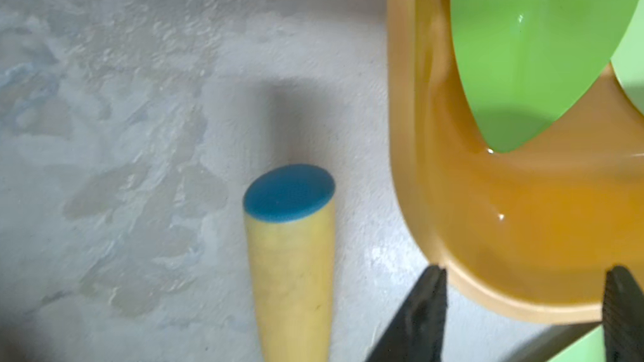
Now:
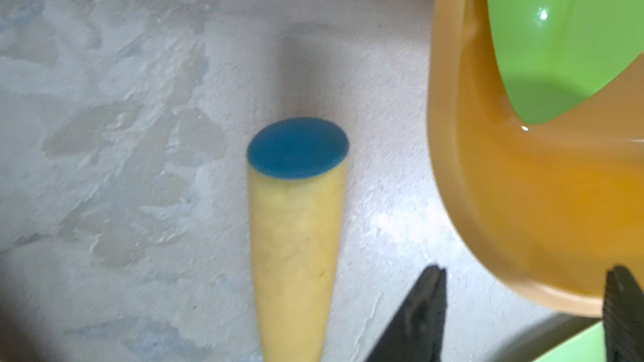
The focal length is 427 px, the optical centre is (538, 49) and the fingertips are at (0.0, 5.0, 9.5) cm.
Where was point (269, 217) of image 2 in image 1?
[266, 258]
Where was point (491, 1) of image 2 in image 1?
[456, 43]
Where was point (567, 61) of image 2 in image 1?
[531, 90]
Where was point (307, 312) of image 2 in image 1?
[308, 343]
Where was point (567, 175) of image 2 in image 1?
[540, 195]
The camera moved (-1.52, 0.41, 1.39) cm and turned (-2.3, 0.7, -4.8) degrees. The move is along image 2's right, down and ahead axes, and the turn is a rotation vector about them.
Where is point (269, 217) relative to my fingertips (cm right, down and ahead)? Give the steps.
Match in image 1: (266, 258)
Lens distortion: small
Corrected for the turn = (266, 258) rotated by (2.3, -0.7, 4.8) degrees = (248, 215)
Shift in x = 248 - 269 = -21 px
Pixels from centre = 248 - 538 = -290 px
Depth = (focal length * move right - pixels from centre * move ahead) / shift = (427 * (-1.52) - (-290) * 1.39) / (-21) = (-649.04 - (-403.1)) / (-21) = -245.94 / (-21) = 11.7 cm
Right of the camera: about -7.4 cm
Down from the camera: about 4.3 cm
From the fingertips = (right, down, depth) - fingertips = (-7.4, 4.3, 11.7) - (0.0, 5.0, 9.5) = (-7.4, -0.7, 2.2) cm
Is that point where the fingertips would close? no
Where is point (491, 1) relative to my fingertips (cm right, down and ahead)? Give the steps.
Match in image 1: (456, 43)
Lens distortion: small
Corrected for the turn = (456, 43) rotated by (2.3, -0.7, 4.8) degrees = (452, 19)
Shift in x = 452 - 491 = -39 px
Pixels from centre = 452 - 538 = -86 px
Depth = (focal length * move right - pixels from centre * move ahead) / shift = (427 * (-1.52) - (-86) * 1.39) / (-39) = (-649.04 - (-119.54)) / (-39) = -529.5 / (-39) = 13.6 cm
Right of the camera = (x - centre x) * depth / focal length = (491 - 538) * 13.6 / 427 = -1.5 cm
Down from the camera = (y - centre y) * depth / focal length = (1 - 49) * 13.6 / 427 = -1.5 cm
From the fingertips = (right, down, depth) - fingertips = (-1.5, -1.5, 13.6) - (0.0, 5.0, 9.5) = (-1.5, -6.5, 4.1) cm
Is that point where the fingertips would close? no
